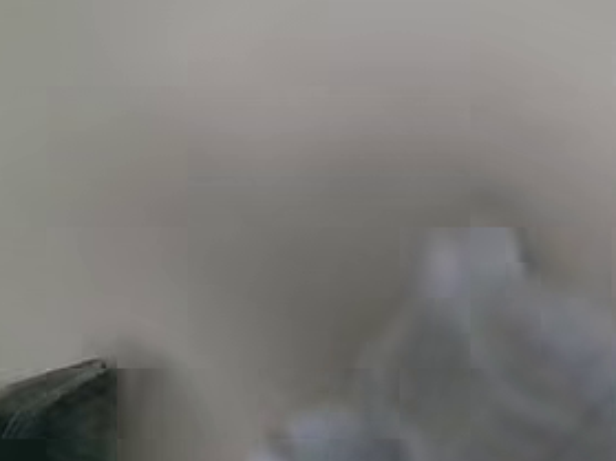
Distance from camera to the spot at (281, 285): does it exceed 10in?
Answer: No
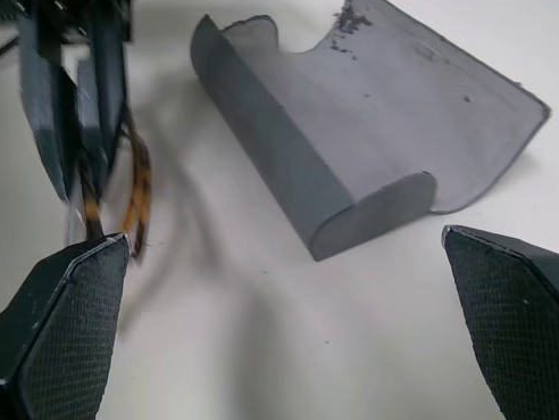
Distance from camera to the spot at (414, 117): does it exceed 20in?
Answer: No
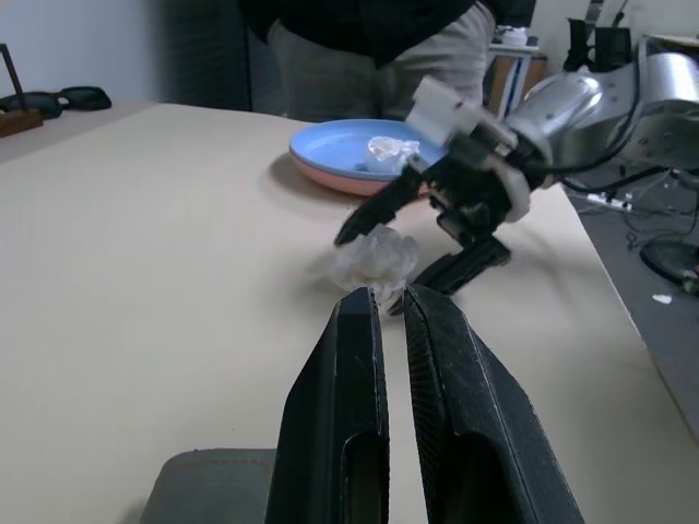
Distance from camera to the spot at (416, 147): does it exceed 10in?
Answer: Yes
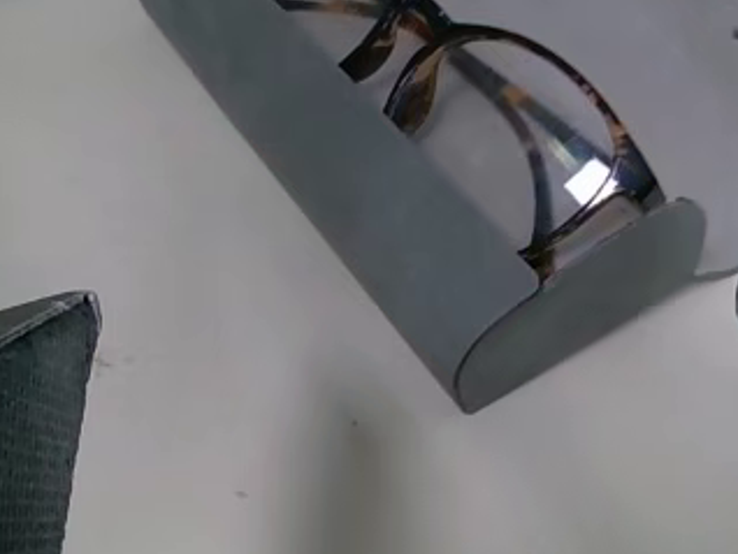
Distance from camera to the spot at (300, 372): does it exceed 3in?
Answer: Yes
